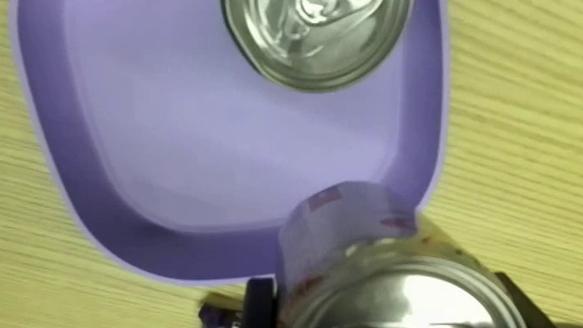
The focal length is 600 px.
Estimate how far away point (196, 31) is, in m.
0.272
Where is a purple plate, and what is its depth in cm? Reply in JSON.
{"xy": [192, 148], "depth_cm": 29.9}
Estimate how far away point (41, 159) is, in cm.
30.0
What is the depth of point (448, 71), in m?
0.270
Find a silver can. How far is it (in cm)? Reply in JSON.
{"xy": [317, 10], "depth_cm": 17.2}
